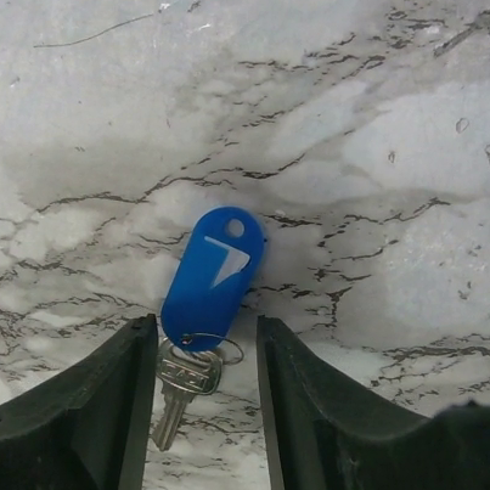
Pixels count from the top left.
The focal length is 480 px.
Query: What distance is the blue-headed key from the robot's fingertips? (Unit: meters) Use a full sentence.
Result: Right now, the blue-headed key is 0.028 m from the gripper tips.
